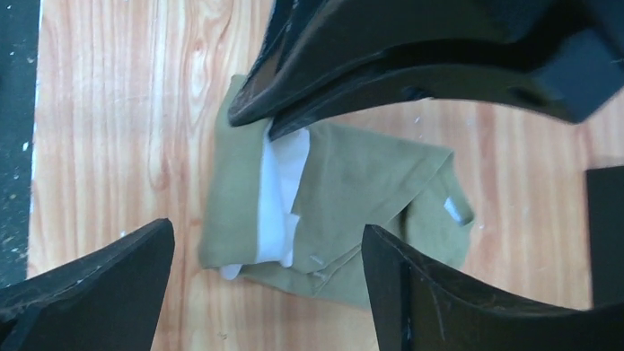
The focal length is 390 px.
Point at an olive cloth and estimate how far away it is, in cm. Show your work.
Position in the image: (331, 179)
Endpoints: (302, 296), (361, 129)
Apparent size = sqrt((361 - 302)^2 + (296 - 129)^2) = 177 px
True size ≈ 10.0 cm
Depth = focal length * true size / apparent size = 390 * 10.0 / 177 = 22.0 cm
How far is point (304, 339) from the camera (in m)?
0.21
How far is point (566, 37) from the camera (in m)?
0.07
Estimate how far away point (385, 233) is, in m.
0.13
